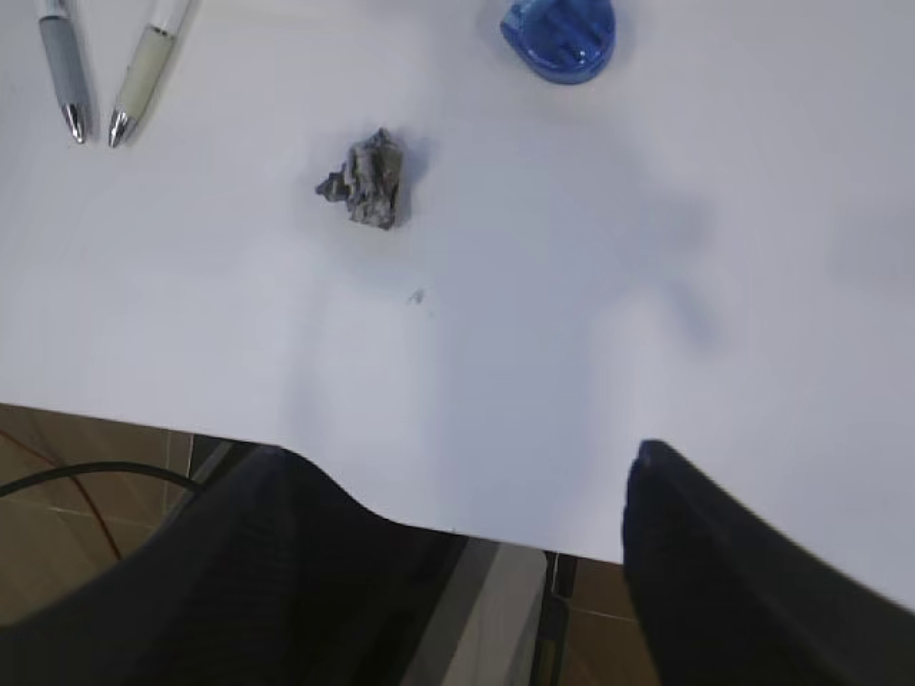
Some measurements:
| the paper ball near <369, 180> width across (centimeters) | 3.6 |
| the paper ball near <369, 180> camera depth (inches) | 10.8 |
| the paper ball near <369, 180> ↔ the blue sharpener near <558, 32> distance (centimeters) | 9.0 |
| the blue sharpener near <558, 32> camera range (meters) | 0.262 |
